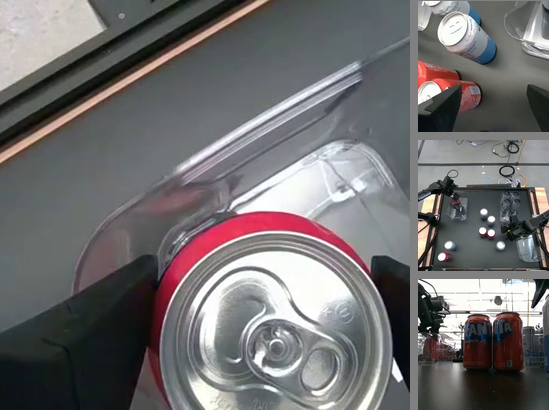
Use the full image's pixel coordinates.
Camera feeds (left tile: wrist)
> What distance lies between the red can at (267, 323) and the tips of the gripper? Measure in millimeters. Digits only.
28
